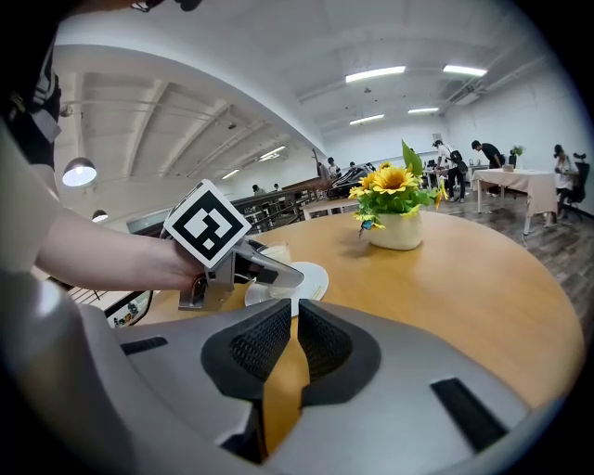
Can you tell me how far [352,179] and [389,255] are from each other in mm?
1110

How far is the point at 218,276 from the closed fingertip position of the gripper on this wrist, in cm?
8.8

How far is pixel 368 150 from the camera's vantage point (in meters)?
4.94

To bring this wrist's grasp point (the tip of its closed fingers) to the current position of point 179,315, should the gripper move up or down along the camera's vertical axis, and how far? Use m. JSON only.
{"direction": "down", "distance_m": 0.121}

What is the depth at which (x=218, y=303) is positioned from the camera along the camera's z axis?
6.54 inches

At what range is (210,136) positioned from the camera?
3.48 meters

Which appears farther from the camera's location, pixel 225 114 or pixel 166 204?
pixel 166 204

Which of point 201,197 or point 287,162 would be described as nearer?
point 201,197

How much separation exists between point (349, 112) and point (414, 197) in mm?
6006

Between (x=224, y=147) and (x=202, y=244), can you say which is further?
(x=224, y=147)

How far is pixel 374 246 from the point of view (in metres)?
0.30

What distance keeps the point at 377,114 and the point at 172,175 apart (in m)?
8.72

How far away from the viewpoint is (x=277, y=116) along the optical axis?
1.81m

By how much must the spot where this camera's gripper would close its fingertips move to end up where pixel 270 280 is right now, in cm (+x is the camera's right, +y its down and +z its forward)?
(-2.7, 1.1, 7.8)

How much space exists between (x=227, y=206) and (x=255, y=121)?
492.2cm

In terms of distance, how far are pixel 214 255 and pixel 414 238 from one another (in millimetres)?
336

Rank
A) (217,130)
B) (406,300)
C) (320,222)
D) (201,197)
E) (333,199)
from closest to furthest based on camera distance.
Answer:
1. (201,197)
2. (406,300)
3. (320,222)
4. (333,199)
5. (217,130)

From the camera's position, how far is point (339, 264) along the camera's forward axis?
10.91 inches

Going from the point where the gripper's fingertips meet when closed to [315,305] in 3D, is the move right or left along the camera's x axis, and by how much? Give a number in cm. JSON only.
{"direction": "right", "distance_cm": 2.1}

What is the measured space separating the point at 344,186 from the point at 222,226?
1.29 m

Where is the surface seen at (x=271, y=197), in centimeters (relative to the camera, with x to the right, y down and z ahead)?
(-25.1, -39.1, 145.5)

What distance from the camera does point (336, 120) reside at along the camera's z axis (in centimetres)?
437.3

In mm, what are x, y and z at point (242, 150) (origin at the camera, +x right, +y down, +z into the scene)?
(-2108, -3349, 4988)

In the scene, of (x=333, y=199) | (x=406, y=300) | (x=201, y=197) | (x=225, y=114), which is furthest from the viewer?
(x=225, y=114)

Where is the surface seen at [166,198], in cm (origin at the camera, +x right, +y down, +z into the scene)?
(-546.5, -148.4, 465.0)

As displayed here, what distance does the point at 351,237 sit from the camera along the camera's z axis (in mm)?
390

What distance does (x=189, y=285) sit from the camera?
0.490 ft
